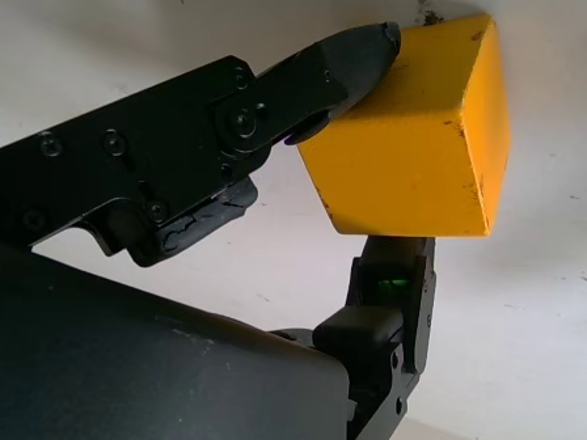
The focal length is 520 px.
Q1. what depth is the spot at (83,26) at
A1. Approx. 21 cm

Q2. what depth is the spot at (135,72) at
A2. Approx. 23 cm

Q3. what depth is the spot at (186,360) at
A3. Approx. 7 cm

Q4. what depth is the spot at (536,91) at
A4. Approx. 17 cm

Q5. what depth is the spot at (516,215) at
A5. Approx. 22 cm

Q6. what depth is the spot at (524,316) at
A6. Approx. 30 cm

